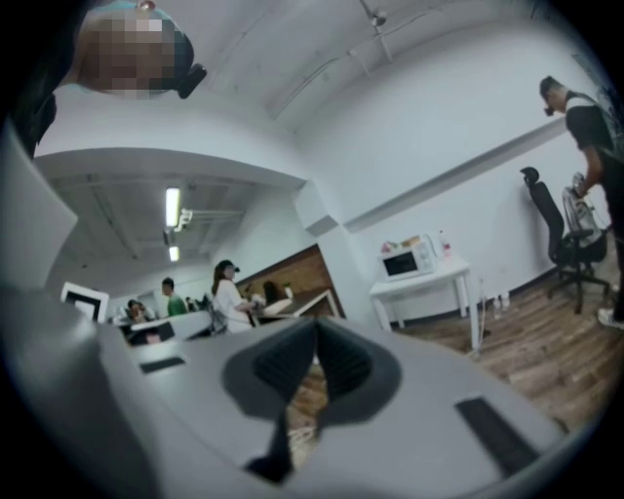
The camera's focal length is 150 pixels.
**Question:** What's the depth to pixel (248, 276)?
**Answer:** 3.46 meters.

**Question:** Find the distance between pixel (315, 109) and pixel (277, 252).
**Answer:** 2.39 meters.

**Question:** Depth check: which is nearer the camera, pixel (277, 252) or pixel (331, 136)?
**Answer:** Pixel (331, 136).

